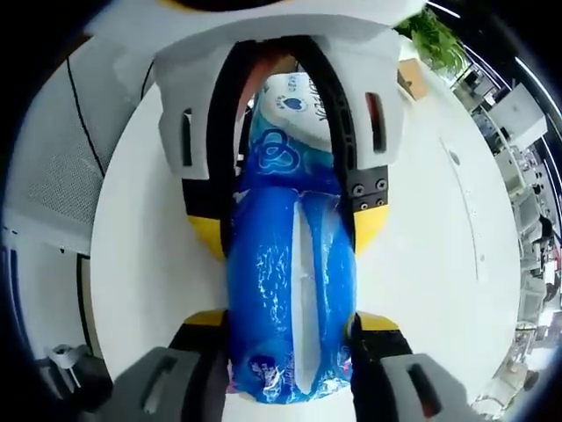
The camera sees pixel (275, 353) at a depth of 6.7 centimetres.
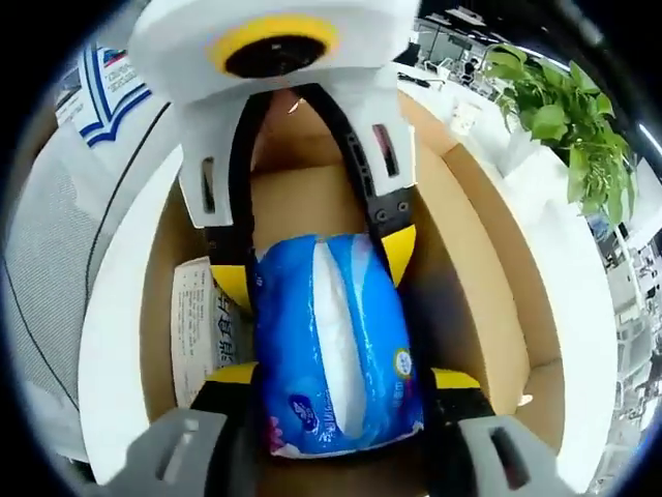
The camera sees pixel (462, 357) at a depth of 9.0 centimetres.
